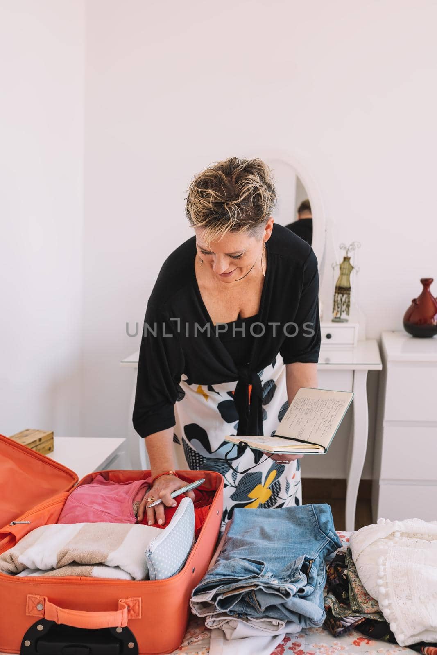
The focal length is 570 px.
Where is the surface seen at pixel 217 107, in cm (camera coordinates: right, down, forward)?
(0, -105, 274)

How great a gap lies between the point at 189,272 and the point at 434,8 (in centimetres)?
199

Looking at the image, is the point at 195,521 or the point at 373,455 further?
the point at 373,455

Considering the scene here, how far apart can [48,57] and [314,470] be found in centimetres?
229

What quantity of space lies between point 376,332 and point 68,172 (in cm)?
167

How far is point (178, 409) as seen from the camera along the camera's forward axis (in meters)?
1.79

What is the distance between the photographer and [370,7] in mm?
2576

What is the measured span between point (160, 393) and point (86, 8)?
2.22 metres

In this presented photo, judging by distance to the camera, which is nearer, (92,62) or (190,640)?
(190,640)

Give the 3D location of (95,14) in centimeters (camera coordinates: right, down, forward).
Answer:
(-59, -151, 277)

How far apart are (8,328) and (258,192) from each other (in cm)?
141

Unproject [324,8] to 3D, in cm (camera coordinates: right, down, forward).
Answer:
(49, -145, 261)

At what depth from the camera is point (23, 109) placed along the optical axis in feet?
7.29

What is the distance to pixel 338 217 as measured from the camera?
8.90ft

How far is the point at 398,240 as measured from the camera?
2.70 metres

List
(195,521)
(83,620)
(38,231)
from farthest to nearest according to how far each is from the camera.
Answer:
1. (38,231)
2. (195,521)
3. (83,620)

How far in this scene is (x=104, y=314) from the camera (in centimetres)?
296

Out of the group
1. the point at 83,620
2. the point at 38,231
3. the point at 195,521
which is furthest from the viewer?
the point at 38,231

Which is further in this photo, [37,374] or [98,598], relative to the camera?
[37,374]

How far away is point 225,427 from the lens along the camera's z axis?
5.62 ft

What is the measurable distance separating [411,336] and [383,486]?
2.36 ft

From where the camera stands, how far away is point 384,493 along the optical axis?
2.35 metres

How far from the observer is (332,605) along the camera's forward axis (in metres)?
0.90
